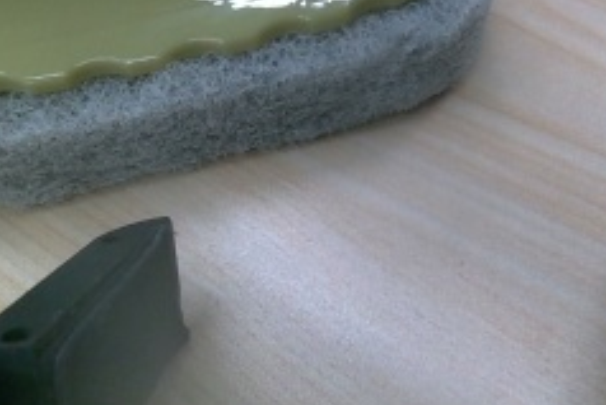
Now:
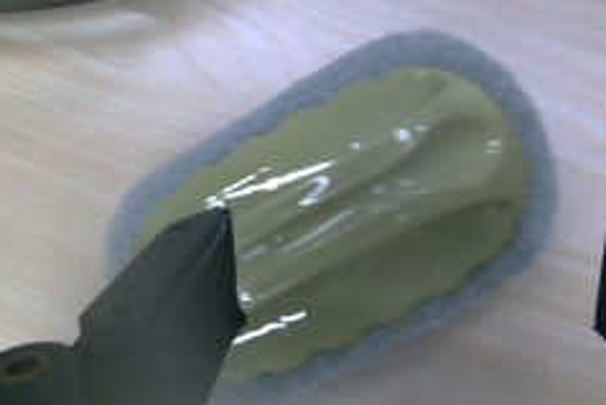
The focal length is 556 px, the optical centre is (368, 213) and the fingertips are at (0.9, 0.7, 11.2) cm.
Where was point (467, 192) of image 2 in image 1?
out of view
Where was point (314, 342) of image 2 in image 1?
[92, 48]
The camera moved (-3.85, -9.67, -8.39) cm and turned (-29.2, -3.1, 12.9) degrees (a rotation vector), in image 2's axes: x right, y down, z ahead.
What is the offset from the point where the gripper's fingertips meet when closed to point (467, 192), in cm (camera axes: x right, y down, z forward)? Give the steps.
In image 1: out of view, so can't triangulate
Depth by eye ≈ 14.5 cm
Right of the camera = (x − centre x) × depth ÷ focal length = (467 − 368) × 14.5 ÷ 556 = 2.6 cm
Down from the camera = (y − centre y) × depth ÷ focal length = (192 − 213) × 14.5 ÷ 556 = -0.5 cm
Offset = (right, down, depth) − fingertips = (2.6, -0.5, 14.5) − (0.9, 0.7, 11.2) = (1.7, -1.2, 3.3) cm
Between the fingers? no
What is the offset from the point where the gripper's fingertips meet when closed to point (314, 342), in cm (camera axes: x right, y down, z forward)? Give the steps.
In image 1: (92, 48)
Lens distortion: small
With the camera's turn undone = (92, 48) rotated by (29.2, 3.1, -12.9) degrees = (-26, -242)
Parallax in y = -242 − 342 = -584 px
Pixels from centre = -242 − 213 = -455 px
Depth = (focal length × move down − pixels from centre × move ahead) ÷ parallax = (556 × (-9.67) − (-455) × (-8.39)) ÷ (-584) = (-5376.52 − 3817.45) ÷ (-584) = -9193.97 ÷ (-584) = 15.7 cm
Right of the camera = (x − centre x) × depth ÷ focal length = (314 − 368) × 15.7 ÷ 556 = -1.5 cm
Down from the camera = (y − centre y) × depth ÷ focal length = (342 − 213) × 15.7 ÷ 556 = 3.6 cm
Offset = (right, down, depth) − fingertips = (-1.5, 3.6, 15.7) − (0.9, 0.7, 11.2) = (-2.4, 2.9, 4.5) cm
Between the fingers? no
